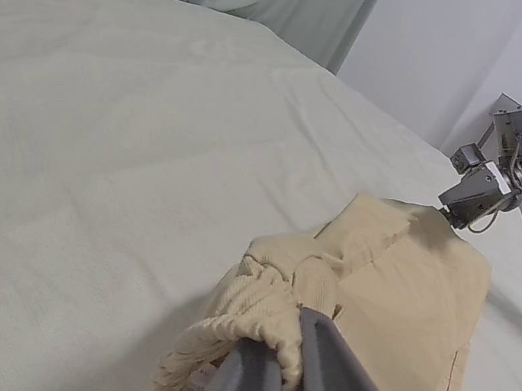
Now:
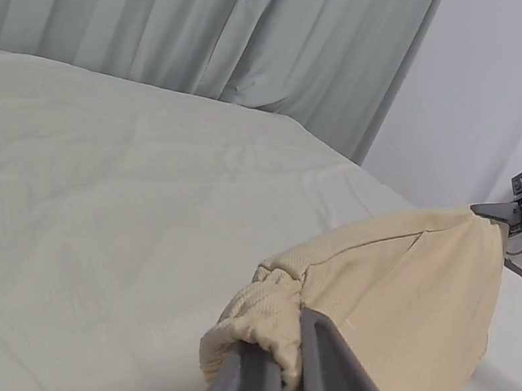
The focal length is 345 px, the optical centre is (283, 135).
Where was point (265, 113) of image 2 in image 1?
[237, 18]
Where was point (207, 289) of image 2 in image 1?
[162, 149]
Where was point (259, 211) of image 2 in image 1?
[224, 92]
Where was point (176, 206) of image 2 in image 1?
[135, 78]
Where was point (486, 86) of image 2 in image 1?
[464, 5]
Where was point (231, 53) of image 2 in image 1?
out of view
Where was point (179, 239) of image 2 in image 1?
[136, 105]
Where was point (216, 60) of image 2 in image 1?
out of view
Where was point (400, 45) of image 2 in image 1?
out of view
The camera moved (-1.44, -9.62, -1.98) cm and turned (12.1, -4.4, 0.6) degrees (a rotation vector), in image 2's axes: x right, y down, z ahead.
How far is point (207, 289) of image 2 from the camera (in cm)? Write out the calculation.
Same point in image 1: (162, 149)
Lens distortion: too large to triangulate
Depth ≈ 41.9 cm
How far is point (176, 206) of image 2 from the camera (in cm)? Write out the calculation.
Same point in image 1: (135, 78)
Lens distortion: too large to triangulate
Depth ≈ 56.6 cm
